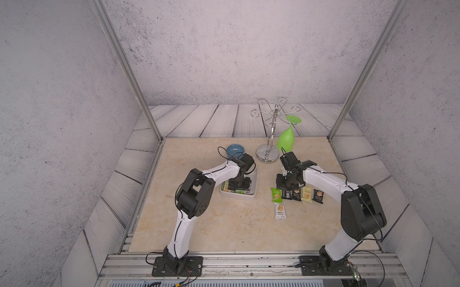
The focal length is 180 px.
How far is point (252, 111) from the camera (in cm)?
89.2
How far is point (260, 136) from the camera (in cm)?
126.9
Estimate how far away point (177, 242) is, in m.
0.614
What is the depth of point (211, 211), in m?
0.906
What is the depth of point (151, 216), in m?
0.890
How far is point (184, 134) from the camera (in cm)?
126.3
